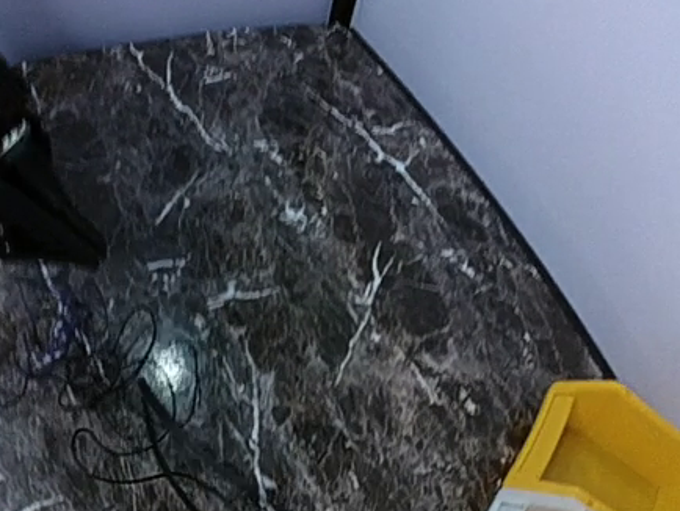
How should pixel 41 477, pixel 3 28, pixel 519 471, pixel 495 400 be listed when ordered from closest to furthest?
pixel 41 477, pixel 519 471, pixel 495 400, pixel 3 28

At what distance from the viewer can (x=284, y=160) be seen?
2.009ft

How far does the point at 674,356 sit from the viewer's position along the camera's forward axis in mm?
468

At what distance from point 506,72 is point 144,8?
1.768 feet

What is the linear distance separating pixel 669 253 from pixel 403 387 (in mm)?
293

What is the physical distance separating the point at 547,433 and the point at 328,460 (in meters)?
0.188

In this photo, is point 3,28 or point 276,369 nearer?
point 276,369

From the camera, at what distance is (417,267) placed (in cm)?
55.3

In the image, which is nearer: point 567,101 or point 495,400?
point 495,400

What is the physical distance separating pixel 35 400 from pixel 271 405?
0.655ft

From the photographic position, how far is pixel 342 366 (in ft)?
1.523

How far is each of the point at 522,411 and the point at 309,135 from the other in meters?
0.400

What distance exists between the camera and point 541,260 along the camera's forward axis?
625 mm

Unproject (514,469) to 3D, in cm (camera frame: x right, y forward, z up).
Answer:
(14.4, 39.7, -17.1)

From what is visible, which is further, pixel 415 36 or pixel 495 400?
pixel 415 36

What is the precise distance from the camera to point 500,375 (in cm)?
49.2

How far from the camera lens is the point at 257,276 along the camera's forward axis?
1.654 ft

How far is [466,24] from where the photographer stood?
644 millimetres

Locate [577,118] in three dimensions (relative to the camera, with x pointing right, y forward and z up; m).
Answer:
(0.255, 0.530, 0.150)

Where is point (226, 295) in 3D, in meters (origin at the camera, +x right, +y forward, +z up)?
(-0.104, 0.483, -0.036)

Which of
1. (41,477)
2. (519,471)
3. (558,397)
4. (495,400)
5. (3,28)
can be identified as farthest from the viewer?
(3,28)

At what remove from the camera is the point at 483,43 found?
2.056 feet

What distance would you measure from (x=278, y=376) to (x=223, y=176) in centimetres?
24.3
